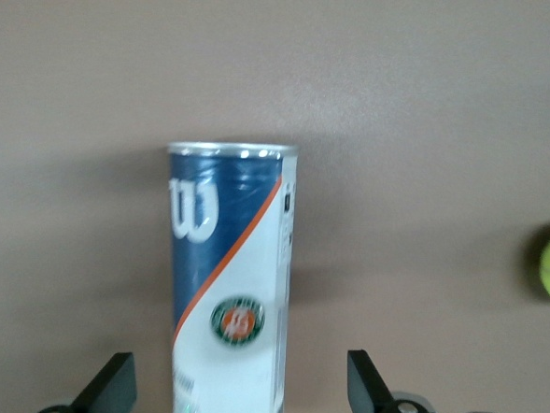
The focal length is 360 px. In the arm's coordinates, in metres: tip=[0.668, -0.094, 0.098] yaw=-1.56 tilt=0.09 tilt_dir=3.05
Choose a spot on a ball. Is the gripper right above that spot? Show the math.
Ball: pixel (548, 277)
Spot straight below the gripper: (246, 317)
Error right in the picture ≈ 0.195 m
Error up in the picture ≈ 0.008 m
Picture right, in the arm's axes = (cos(yaw), sin(yaw)) = (cos(-1.56), sin(-1.56)) = (0.011, -1.000)
Picture up, in the arm's axes = (-sin(yaw), cos(yaw)) = (1.000, 0.011)
Move = error right × picture right + error up × picture up = 0.195 × (0.011, -1.000) + 0.008 × (1.000, 0.011) = (0.010, -0.195) m
Goal = tip + move = (0.668, -0.094) + (0.010, -0.195) = (0.678, -0.289) m
Distance to move = √(0.010² + (-0.195)²) = 0.195 m
Lined up (within 0.02 m)? 0.195 ≥ 0.02, so no
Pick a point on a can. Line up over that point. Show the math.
Can: pixel (232, 191)
Spot straight below the gripper: (246, 317)
Error right in the picture ≈ -0.004 m
Error up in the picture ≈ 0.071 m
Picture right, in the arm's axes = (cos(yaw), sin(yaw)) = (cos(-1.56), sin(-1.56)) = (0.011, -1.000)
Picture up, in the arm's axes = (-sin(yaw), cos(yaw)) = (1.000, 0.011)
Move = error right × picture right + error up × picture up = -0.004 × (0.011, -1.000) + 0.071 × (1.000, 0.011) = (0.071, 0.005) m
Goal = tip + move = (0.668, -0.094) + (0.071, 0.005) = (0.739, -0.089) m
Distance to move = √(0.071² + 0.005²) = 0.071 m
Lined up before moving (within 0.02 m)? 0.071 ≥ 0.02, so no
